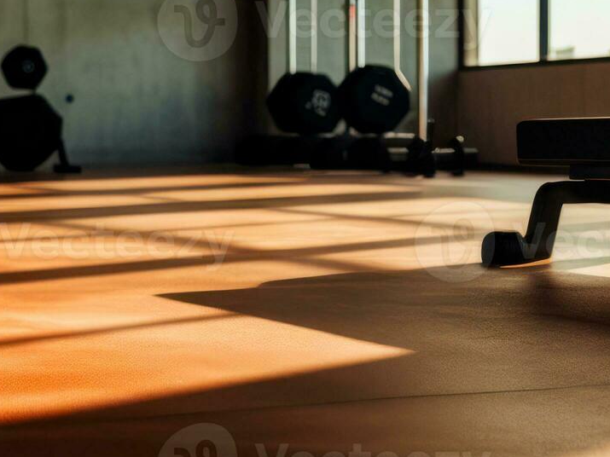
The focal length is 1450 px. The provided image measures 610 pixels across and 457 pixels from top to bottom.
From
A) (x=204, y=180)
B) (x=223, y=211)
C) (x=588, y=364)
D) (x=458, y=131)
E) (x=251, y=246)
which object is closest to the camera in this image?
(x=588, y=364)

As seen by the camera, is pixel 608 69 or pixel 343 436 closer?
pixel 343 436

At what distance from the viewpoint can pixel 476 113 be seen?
10.9 meters

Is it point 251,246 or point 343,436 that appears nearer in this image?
point 343,436

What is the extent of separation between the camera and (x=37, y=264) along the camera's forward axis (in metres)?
3.64

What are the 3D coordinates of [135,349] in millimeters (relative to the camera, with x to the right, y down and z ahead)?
(-247, 180, 2208)

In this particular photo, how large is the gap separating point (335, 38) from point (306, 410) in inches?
404

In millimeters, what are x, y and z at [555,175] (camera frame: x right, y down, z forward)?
(1572, -336, 8996)

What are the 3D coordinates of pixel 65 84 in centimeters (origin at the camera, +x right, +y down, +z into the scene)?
(-187, -114, 1189)

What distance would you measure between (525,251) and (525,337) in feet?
3.85

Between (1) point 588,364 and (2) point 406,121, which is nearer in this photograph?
(1) point 588,364

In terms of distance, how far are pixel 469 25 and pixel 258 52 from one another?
2.13 meters

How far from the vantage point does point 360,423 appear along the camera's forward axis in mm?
1613

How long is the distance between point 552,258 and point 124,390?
1881 mm

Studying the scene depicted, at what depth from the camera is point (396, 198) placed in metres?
6.51

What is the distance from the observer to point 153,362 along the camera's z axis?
2.08m

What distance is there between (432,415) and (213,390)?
0.33 metres

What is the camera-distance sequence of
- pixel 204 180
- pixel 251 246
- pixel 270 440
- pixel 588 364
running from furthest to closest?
1. pixel 204 180
2. pixel 251 246
3. pixel 588 364
4. pixel 270 440

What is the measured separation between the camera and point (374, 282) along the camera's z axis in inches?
122

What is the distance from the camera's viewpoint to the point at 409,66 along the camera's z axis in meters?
11.4

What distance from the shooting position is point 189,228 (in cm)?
492

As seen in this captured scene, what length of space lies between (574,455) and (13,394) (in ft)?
2.47

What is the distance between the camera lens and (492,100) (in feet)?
35.0
